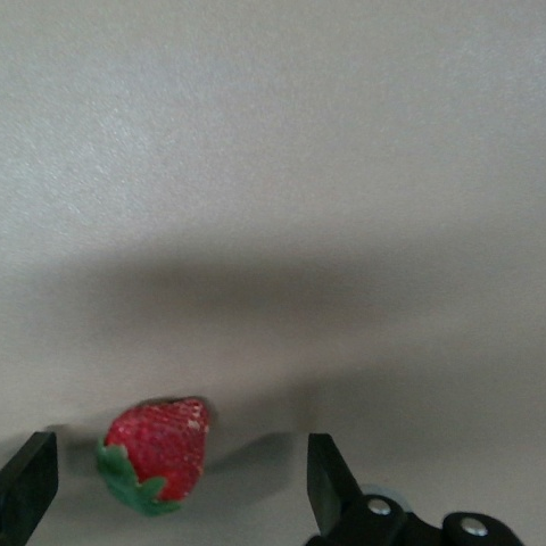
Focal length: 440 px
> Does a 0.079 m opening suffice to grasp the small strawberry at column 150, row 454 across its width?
yes
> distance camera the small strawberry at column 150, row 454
0.133 m
